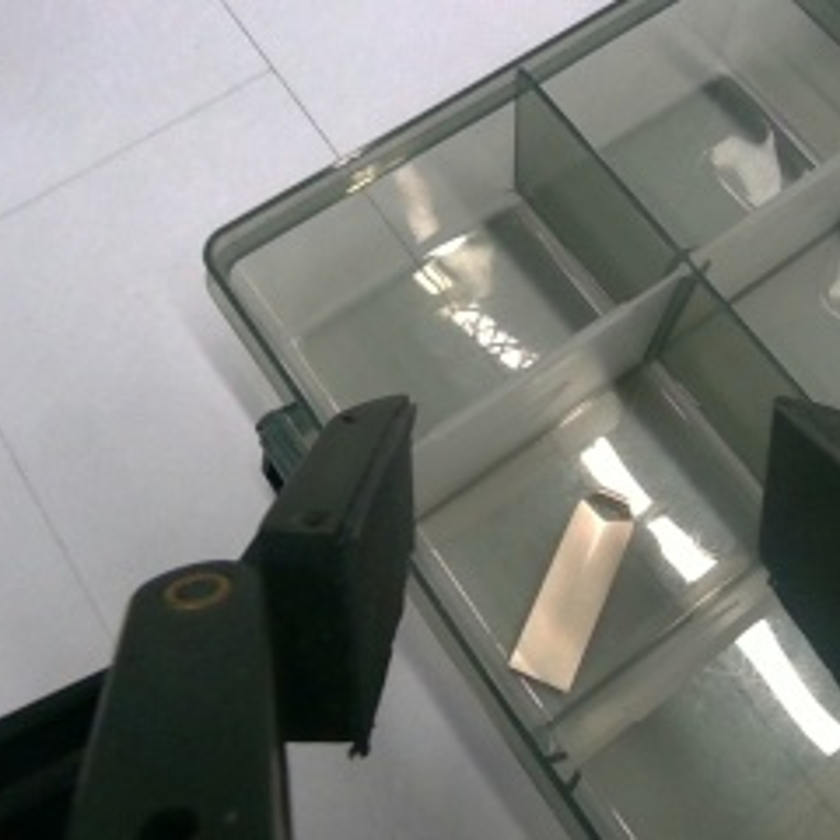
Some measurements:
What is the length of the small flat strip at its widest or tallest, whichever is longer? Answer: ~1.5 inches
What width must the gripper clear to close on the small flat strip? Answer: ~0.5 inches
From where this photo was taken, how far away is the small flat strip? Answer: ~5.6 inches
